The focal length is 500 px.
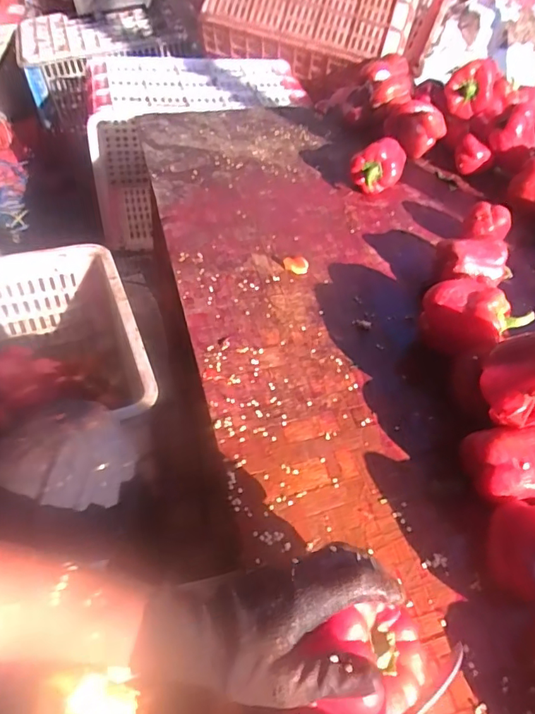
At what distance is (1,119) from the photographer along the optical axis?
1.54 m

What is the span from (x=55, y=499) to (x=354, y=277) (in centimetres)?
47.2

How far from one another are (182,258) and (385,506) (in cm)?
41.9

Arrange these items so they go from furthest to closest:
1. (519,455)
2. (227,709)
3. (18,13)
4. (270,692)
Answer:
(18,13) > (227,709) > (519,455) > (270,692)

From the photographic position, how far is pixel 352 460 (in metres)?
0.50

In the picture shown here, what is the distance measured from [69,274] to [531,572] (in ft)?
2.40

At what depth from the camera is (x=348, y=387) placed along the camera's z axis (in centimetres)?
56.4

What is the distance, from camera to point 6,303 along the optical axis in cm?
79.6

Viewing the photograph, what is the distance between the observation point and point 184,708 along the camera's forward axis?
48.8 cm

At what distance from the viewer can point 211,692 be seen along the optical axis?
496 mm

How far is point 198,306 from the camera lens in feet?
2.07

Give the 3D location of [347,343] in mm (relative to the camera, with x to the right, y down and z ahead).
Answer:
(97, -17, 609)

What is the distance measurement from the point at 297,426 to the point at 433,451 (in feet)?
0.46

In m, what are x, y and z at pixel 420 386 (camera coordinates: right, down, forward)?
(0.173, 0.033, 0.570)

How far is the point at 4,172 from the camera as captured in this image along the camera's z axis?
1.40 metres

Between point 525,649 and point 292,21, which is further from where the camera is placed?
point 292,21

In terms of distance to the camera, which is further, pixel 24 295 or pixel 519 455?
pixel 24 295

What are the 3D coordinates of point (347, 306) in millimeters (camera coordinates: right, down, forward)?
(103, -65, 651)

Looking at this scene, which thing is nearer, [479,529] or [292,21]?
[479,529]

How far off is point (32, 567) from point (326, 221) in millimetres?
620

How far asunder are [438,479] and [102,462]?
31.6 centimetres

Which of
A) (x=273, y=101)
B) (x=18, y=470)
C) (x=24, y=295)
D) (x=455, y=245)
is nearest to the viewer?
(x=18, y=470)

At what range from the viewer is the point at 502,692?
0.38 meters
